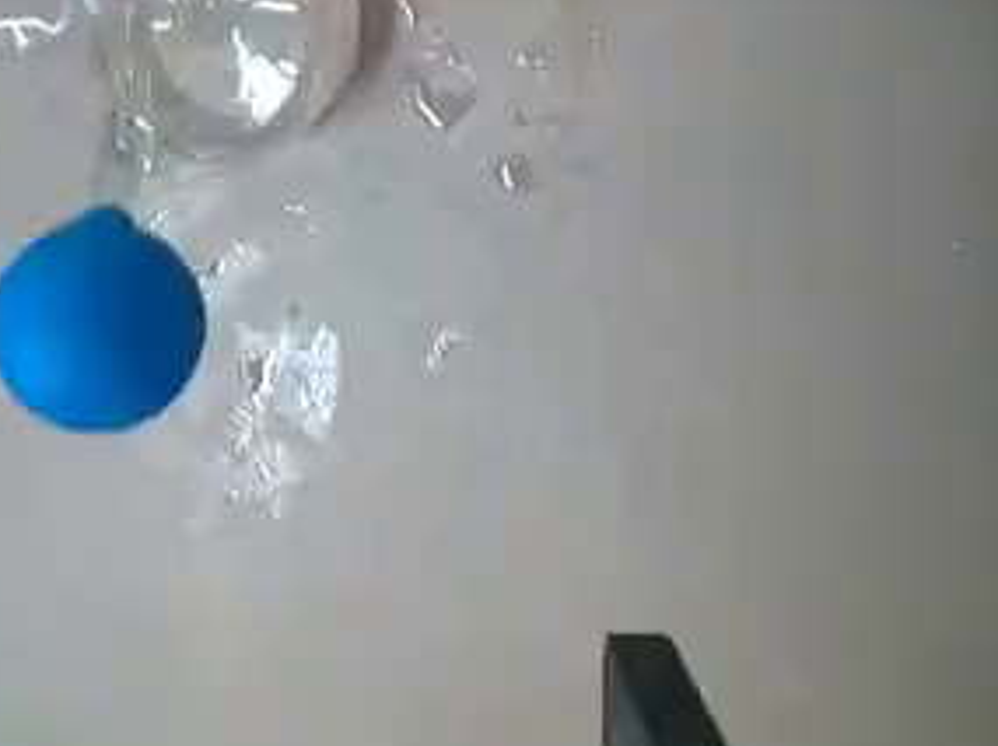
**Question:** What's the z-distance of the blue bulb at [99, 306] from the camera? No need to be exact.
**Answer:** From the lens, the blue bulb at [99, 306] is about 8 inches away.

